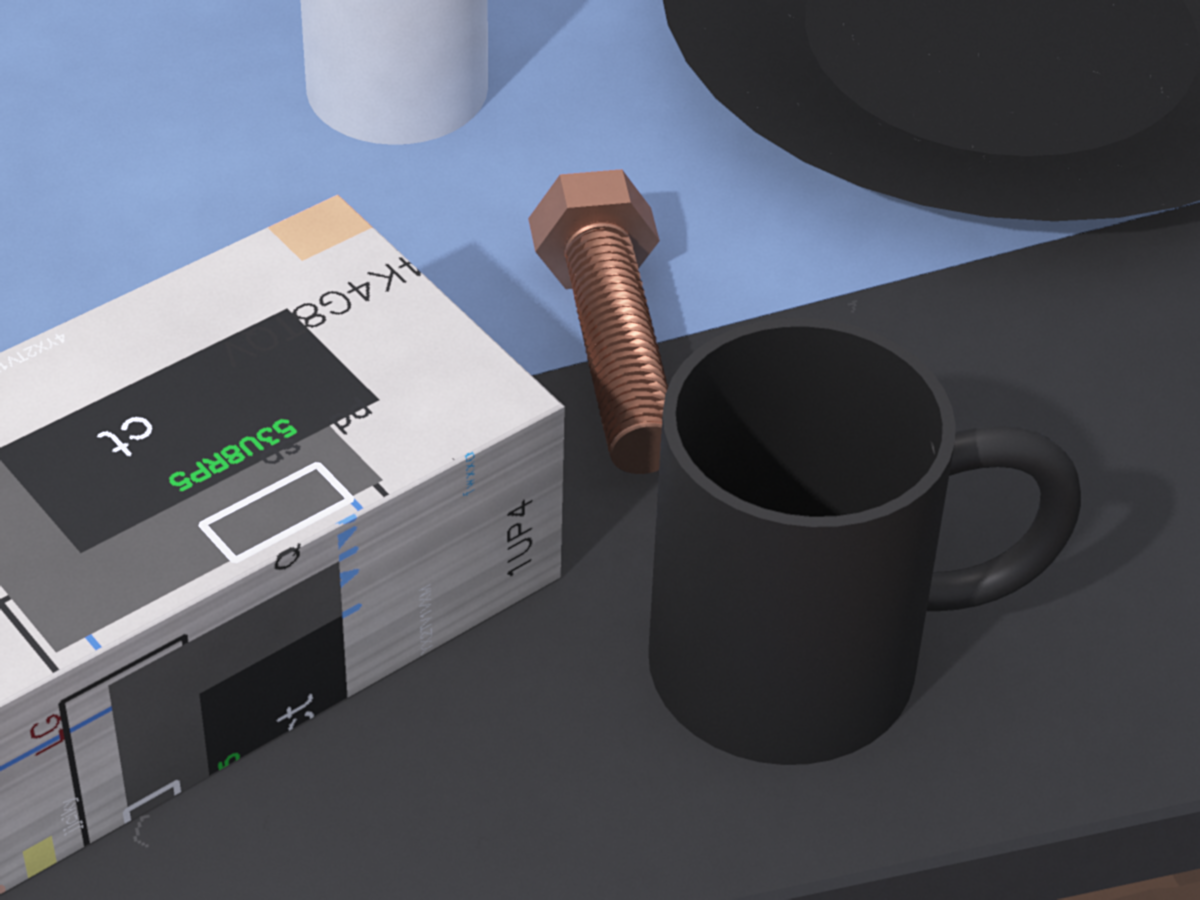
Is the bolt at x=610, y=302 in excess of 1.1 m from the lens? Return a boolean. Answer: false
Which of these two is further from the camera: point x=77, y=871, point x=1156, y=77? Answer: point x=1156, y=77
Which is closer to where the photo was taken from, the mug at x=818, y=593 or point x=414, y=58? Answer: the mug at x=818, y=593
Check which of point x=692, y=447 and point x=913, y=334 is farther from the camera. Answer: point x=913, y=334
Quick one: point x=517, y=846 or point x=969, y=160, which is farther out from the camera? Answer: point x=969, y=160
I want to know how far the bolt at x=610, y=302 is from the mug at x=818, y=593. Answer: 0.152 m
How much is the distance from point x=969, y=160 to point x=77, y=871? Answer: 0.349 m
